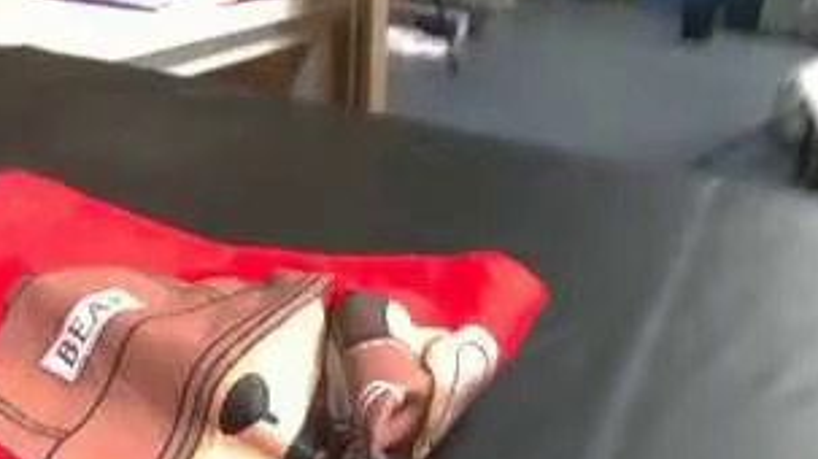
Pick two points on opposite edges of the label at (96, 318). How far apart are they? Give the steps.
True span ≈ 3.0 cm
Opposite edges: (50, 370), (122, 289)
Apparent span = √((122 − 50)² + (370 − 289)²) = 108 px
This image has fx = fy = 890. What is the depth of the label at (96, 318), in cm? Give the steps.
Distance from the camera = focal length × true span / apparent span = 890 × 3.0 / 108 = 24.7 cm
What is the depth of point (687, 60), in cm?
362.2
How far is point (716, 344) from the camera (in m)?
0.315
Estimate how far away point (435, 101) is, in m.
3.280
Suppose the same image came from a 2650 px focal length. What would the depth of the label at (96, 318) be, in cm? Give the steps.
Distance from the camera = focal length × true span / apparent span = 2650 × 3.0 / 108 = 73.6 cm
